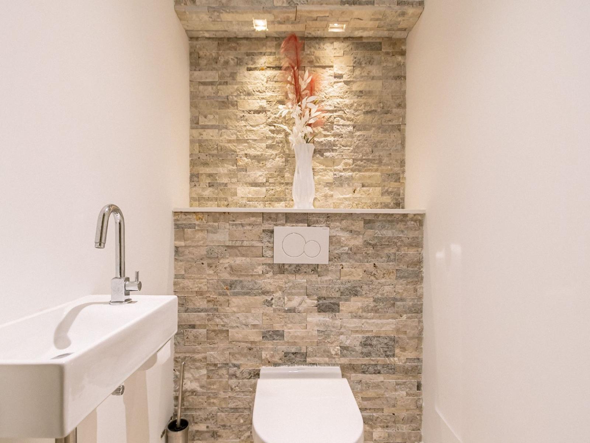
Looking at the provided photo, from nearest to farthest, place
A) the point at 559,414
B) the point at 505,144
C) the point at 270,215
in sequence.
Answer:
the point at 559,414 → the point at 505,144 → the point at 270,215

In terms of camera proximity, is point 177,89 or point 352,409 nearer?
point 352,409

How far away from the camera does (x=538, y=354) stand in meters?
0.93

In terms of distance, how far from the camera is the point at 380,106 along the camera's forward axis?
6.62 feet

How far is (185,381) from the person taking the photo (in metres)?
1.74

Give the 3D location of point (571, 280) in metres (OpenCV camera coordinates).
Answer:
(0.61, 0.13, 0.83)

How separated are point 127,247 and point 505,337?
1.20 metres

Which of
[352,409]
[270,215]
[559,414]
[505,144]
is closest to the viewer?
[559,414]

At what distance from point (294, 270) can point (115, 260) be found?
34.3 inches

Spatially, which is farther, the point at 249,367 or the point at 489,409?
the point at 249,367

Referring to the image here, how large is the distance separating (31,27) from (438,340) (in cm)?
165

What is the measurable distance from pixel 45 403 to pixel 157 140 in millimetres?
1197

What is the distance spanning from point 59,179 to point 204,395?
1253 mm

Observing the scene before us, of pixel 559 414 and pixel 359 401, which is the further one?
pixel 359 401

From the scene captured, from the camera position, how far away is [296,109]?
1.83 meters

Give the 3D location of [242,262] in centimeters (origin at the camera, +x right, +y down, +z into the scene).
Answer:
(-24, 19, 173)

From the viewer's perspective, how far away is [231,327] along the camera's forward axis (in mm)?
1739

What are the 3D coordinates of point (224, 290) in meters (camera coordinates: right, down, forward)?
(-0.33, 0.32, 1.74)

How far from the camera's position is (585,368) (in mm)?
787

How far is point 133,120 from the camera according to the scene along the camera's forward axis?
1.28m

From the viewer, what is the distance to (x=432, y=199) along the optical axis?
164cm

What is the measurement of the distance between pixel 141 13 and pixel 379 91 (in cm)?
121

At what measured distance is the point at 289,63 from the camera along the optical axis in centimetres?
194
